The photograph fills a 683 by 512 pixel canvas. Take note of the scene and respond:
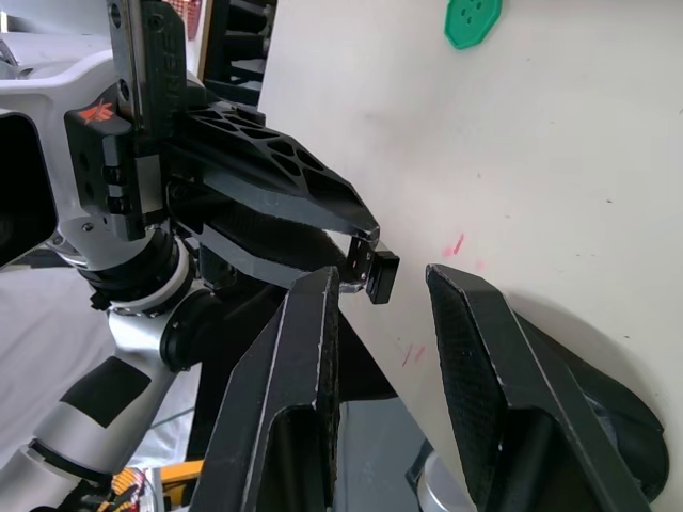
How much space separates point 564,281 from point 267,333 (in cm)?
18.5

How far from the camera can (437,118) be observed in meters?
0.29

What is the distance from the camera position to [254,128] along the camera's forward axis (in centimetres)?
13.3

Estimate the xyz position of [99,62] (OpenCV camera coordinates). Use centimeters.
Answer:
(-8.6, -6.7, 14.5)

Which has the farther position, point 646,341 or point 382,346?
point 382,346

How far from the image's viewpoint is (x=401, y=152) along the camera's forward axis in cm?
32.3

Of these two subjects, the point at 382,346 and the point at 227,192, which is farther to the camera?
the point at 382,346

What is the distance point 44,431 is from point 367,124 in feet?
1.16

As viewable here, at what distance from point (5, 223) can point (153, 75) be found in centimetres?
6.4

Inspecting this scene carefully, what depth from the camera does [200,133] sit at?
12.9 cm

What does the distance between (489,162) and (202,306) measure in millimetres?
236

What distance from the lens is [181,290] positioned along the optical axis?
31.7 cm

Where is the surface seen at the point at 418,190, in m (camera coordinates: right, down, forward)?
(0.055, -0.046, 0.304)

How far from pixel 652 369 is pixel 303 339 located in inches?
6.93

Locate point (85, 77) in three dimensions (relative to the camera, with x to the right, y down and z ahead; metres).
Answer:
(-0.088, -0.061, 0.142)

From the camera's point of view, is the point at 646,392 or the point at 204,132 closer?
the point at 204,132

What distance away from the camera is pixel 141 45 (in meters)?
0.12

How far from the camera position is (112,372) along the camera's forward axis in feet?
1.08

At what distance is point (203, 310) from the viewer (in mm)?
332

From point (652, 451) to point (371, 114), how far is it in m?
0.29

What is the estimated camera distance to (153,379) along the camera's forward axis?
338 mm

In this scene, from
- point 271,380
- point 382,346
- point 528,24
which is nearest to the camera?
point 271,380

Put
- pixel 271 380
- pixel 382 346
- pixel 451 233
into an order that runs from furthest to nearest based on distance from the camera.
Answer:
pixel 382 346, pixel 451 233, pixel 271 380
